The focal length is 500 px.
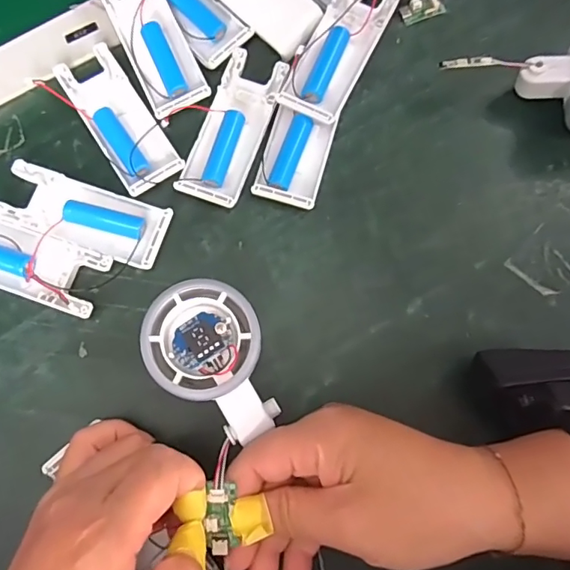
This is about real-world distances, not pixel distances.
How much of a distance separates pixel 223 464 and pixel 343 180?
182mm

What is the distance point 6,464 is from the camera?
269mm

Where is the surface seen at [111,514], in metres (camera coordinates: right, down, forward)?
(-0.071, 0.092, 0.200)

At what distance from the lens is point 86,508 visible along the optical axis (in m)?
0.205

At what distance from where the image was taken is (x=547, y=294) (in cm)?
31.2

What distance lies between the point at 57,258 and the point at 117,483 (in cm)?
14.2

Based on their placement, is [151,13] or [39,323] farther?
[151,13]

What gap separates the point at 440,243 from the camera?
0.314m

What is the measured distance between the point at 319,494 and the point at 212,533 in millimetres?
55

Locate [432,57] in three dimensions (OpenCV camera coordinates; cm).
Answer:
(9.8, -15.5, 34.2)

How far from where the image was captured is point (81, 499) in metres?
0.209

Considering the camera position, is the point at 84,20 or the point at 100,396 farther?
the point at 84,20

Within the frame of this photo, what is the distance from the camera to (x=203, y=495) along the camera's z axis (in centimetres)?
24.0

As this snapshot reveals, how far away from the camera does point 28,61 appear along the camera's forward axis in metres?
0.313

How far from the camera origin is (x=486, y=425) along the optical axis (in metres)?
0.289

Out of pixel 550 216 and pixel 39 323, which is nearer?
pixel 39 323

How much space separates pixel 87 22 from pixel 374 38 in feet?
0.641

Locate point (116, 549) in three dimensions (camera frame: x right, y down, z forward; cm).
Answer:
(-6.6, 10.3, 19.4)

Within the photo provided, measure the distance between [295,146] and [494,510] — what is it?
0.215m

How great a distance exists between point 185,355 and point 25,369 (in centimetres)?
10.9

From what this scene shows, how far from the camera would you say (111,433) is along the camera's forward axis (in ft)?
0.850
